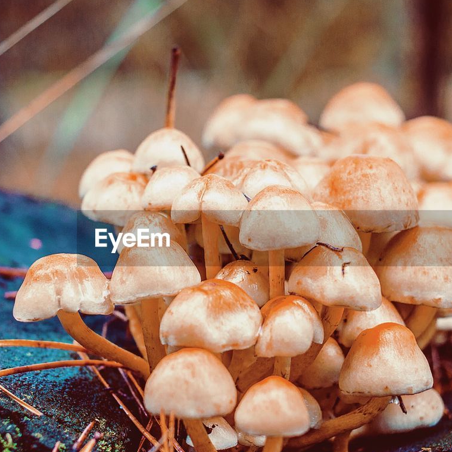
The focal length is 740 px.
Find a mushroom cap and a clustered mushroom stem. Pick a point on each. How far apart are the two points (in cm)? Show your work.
Mushroom cap: pixel (429, 268), depth ≈ 20.0 cm
Clustered mushroom stem: pixel (342, 423), depth ≈ 20.3 cm
Gap in the image plane ≈ 4.9 cm
Depth gap = 20.3 − 20.0 = 0.3 cm
Distance = √(gap in the image plane² + depth gap²) = √(4.9² + 0.3²) = 4.9 cm
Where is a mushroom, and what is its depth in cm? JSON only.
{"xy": [193, 396], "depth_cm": 16.6}
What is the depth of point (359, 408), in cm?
20.3
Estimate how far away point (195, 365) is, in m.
0.17
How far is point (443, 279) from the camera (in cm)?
19.9
